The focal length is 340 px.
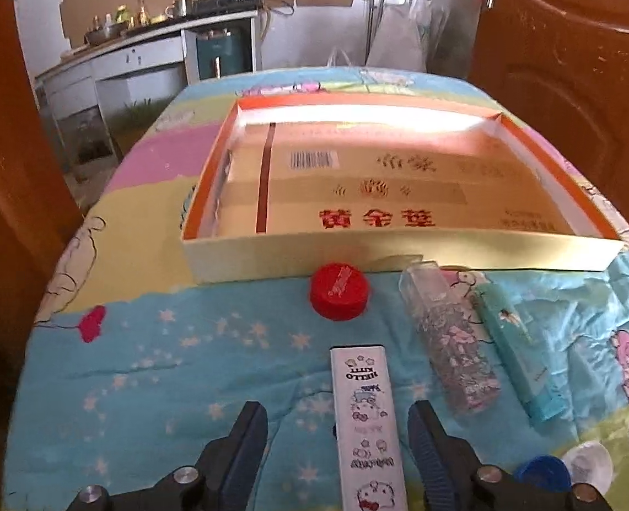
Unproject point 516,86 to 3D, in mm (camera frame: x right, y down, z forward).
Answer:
(517, -488, 715)

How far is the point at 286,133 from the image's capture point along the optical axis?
0.314 metres

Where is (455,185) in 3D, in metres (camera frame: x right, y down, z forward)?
(0.109, -0.059, 0.250)

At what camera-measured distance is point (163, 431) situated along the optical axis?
0.124m

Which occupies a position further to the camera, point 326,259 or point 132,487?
point 326,259

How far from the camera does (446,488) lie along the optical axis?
0.209 feet

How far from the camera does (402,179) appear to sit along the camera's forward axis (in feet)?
0.820

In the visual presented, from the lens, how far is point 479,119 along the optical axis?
338 millimetres

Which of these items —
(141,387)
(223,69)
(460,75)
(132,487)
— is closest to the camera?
(132,487)

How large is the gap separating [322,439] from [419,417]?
0.165ft

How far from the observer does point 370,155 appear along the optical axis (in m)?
0.274

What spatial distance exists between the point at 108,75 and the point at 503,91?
168.3 centimetres

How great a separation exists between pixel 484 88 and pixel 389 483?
1.089 metres

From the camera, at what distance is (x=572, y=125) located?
549mm

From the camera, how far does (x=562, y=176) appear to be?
0.245 meters

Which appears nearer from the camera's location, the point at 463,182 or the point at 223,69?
the point at 463,182

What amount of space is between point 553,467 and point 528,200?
8.71 inches

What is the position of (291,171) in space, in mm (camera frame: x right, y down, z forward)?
(-18, -65, 255)

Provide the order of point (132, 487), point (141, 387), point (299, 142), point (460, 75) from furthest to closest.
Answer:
point (460, 75)
point (299, 142)
point (141, 387)
point (132, 487)

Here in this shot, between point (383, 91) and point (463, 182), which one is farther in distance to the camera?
point (383, 91)

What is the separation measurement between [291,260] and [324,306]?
31 millimetres

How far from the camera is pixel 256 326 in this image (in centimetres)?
16.5

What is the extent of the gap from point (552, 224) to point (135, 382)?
0.310m
